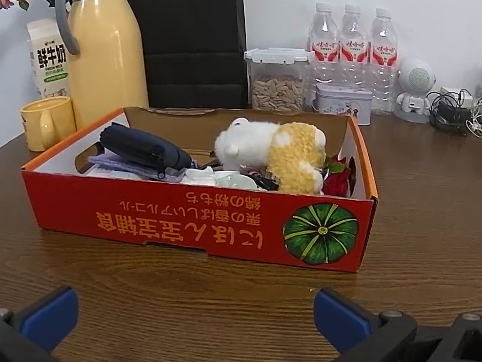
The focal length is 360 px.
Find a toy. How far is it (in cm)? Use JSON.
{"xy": [290, 150], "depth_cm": 35.1}
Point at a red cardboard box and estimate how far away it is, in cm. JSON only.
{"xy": [322, 232], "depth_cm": 27.1}
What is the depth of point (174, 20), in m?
0.638
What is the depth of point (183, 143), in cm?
52.7
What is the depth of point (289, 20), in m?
0.682
